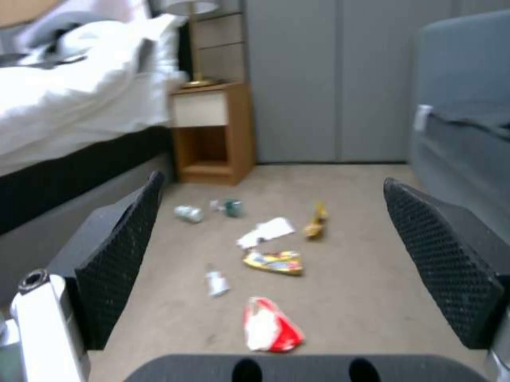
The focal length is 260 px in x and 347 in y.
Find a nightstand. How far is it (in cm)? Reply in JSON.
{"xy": [218, 118], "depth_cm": 139.2}
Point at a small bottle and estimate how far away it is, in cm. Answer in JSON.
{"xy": [190, 214], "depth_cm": 115.4}
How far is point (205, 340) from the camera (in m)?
0.634
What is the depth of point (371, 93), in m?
1.484
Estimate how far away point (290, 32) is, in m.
1.503
